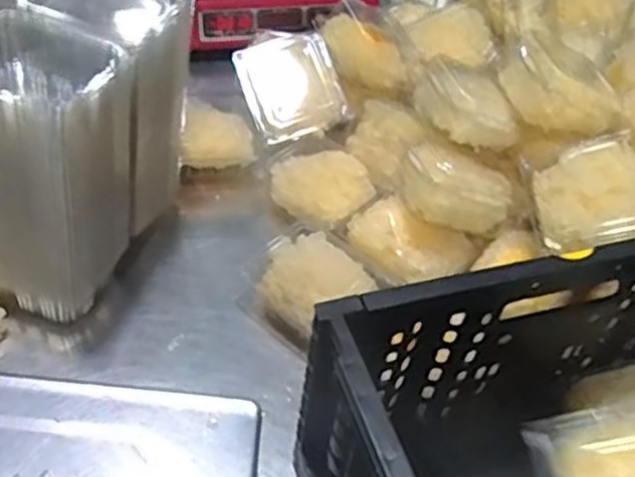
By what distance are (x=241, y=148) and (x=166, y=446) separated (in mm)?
436

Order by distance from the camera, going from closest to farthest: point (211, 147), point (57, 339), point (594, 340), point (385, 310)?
point (385, 310) → point (594, 340) → point (57, 339) → point (211, 147)

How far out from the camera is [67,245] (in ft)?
2.030

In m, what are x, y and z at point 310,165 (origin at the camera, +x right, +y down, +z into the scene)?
(-0.008, -0.086, 0.843)

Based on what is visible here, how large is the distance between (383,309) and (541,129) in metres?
0.365

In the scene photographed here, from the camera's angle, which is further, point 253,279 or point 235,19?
point 235,19

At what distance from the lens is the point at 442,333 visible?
0.547 m

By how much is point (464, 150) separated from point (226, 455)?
42.9 centimetres

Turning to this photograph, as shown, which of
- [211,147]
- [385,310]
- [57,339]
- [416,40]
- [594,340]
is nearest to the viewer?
[385,310]

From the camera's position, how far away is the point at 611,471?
13.96 inches

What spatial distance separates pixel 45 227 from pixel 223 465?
0.881 feet

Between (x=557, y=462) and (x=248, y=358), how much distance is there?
394 millimetres

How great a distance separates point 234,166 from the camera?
862mm

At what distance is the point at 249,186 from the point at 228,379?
0.265m

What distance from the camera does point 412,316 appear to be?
50.6 cm

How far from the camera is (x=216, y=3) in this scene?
990 mm

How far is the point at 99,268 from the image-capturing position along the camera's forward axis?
664 millimetres

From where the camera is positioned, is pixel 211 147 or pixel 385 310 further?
pixel 211 147

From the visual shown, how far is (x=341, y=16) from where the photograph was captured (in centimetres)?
91.6

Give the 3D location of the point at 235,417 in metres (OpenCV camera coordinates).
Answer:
(-0.063, 0.137, 0.538)

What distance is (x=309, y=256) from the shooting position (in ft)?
2.423

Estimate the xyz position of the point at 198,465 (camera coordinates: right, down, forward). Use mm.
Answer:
(-87, 165, 509)

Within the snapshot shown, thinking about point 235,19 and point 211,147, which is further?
point 235,19
